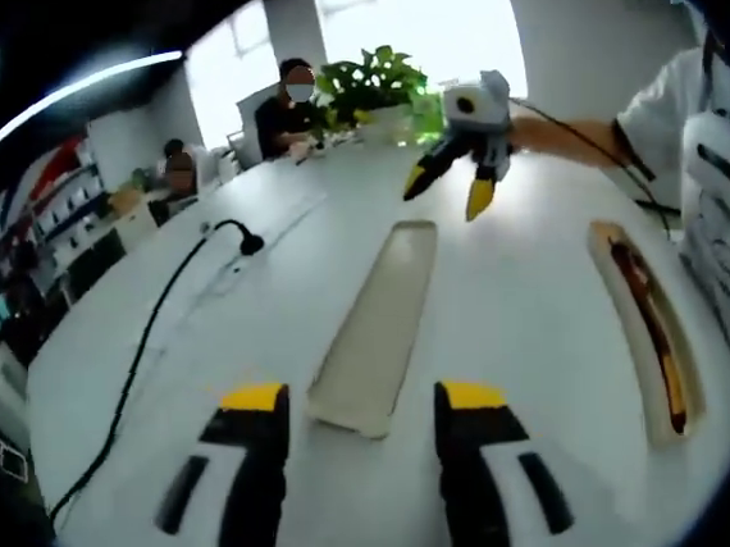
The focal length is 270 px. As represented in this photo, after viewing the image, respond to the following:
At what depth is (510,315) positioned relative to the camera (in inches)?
7.15

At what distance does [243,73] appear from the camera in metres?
2.381

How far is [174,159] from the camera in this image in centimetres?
195.9

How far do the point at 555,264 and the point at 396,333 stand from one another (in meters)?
0.170

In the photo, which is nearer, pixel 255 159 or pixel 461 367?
pixel 461 367

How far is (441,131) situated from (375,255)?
25.99 inches

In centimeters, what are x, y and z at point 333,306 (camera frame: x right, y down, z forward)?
(-2.7, 2.9, 23.2)

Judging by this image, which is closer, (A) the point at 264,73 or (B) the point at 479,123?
(B) the point at 479,123

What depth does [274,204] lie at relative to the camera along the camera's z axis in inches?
20.18

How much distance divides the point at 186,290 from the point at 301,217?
21.4cm

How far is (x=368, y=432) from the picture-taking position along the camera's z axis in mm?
136

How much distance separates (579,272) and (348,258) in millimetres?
242

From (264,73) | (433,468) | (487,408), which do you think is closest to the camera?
(487,408)

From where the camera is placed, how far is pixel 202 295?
0.290m

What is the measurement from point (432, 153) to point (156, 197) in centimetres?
303.6

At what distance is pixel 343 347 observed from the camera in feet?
0.630

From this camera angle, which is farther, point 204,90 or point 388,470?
point 204,90

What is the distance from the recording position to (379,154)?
27.55 inches

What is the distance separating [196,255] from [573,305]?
518 mm

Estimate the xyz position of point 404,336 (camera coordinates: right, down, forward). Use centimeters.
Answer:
(2.8, 4.6, 19.0)

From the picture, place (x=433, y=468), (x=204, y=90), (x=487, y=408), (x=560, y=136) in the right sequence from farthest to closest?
(x=204, y=90) → (x=560, y=136) → (x=433, y=468) → (x=487, y=408)

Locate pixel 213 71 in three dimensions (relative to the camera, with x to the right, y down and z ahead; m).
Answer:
(-2.091, -2.774, 2.440)

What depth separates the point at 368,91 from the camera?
0.728 metres
